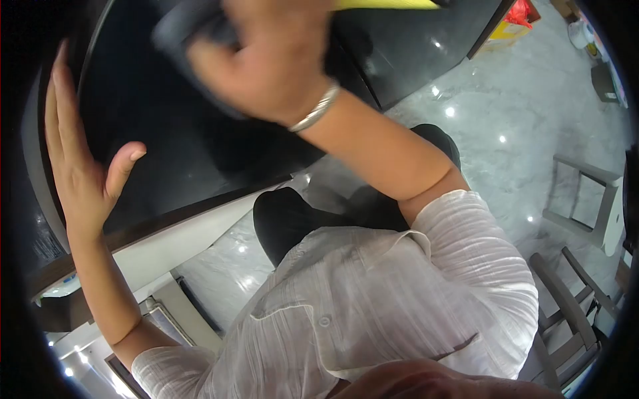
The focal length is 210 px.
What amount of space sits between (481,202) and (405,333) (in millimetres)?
175

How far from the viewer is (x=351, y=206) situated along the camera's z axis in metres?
0.886

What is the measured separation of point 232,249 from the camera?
125.9 centimetres

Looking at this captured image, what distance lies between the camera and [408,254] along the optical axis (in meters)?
0.199

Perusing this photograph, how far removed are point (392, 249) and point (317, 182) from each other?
65.2 cm

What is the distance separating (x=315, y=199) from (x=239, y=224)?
2.057ft

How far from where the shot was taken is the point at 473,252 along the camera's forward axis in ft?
0.517

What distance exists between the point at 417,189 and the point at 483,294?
0.476 ft

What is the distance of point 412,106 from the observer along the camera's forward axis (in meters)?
0.693

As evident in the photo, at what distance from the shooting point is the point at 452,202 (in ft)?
0.671

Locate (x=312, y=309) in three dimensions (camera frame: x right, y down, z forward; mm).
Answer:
(-16, 116, 189)

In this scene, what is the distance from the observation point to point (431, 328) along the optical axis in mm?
133

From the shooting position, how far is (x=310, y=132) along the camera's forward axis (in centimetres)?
17.2

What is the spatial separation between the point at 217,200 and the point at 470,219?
0.588 m

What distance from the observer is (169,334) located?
1378mm

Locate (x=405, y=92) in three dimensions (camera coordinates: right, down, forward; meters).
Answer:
(0.305, -0.410, 0.682)

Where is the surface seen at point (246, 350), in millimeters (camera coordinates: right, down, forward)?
(-87, 165, 161)
